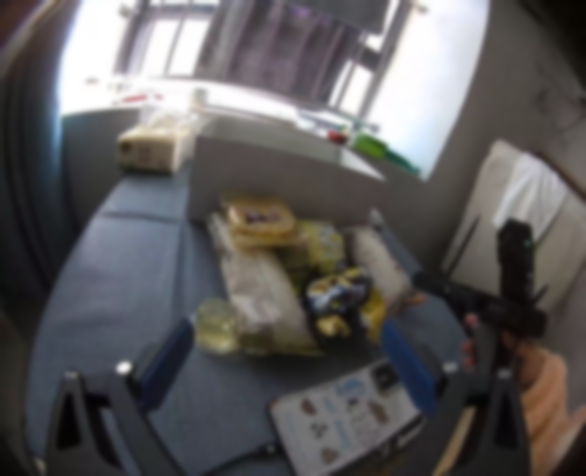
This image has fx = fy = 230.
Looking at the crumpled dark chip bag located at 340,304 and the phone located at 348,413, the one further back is the crumpled dark chip bag.
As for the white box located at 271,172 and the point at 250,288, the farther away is the white box located at 271,172.
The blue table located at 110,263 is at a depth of 18.7cm.
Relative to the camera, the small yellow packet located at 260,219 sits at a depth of 22.7cm.
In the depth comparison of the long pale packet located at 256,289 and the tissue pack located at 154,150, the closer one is the long pale packet.
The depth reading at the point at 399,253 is 40.6cm.
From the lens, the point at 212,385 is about 14.3cm away.
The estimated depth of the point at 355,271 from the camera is 22.6cm.
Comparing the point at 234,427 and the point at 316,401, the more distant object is the point at 316,401.
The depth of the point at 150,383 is 5.9cm.
